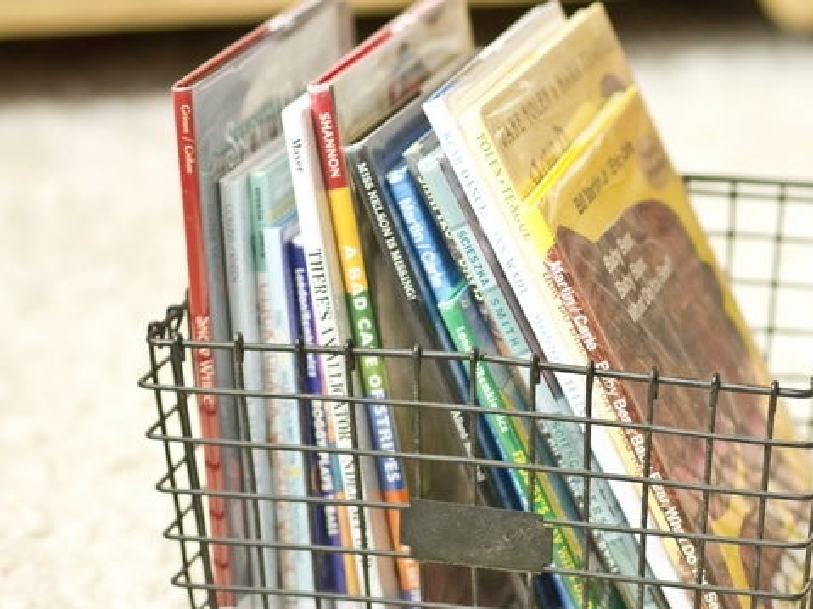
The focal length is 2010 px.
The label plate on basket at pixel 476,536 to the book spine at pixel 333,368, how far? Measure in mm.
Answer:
About 94 millimetres.
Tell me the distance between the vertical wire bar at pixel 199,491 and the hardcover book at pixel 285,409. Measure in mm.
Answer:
About 55 millimetres.
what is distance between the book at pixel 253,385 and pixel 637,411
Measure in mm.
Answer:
About 173 millimetres.
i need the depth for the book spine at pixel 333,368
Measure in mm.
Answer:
About 859 millimetres.
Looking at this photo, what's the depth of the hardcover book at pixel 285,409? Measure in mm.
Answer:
About 893 millimetres.
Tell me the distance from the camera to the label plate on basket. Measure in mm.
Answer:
About 854 millimetres.
